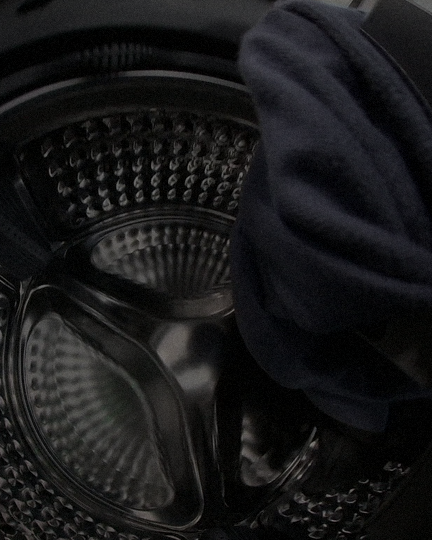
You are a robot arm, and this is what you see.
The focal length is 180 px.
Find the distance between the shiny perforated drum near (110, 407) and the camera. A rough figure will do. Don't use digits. six inches
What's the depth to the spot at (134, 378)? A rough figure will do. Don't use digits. six inches
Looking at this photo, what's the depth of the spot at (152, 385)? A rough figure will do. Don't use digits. six inches
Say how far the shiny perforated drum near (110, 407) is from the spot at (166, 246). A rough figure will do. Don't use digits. nine inches
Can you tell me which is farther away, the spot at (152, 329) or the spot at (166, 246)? the spot at (166, 246)
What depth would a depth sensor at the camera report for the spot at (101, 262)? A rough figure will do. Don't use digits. ten inches
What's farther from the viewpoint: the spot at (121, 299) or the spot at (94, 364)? the spot at (121, 299)
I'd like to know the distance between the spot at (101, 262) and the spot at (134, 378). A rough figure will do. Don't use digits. seven inches
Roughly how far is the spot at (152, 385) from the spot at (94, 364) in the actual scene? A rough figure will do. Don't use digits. three inches
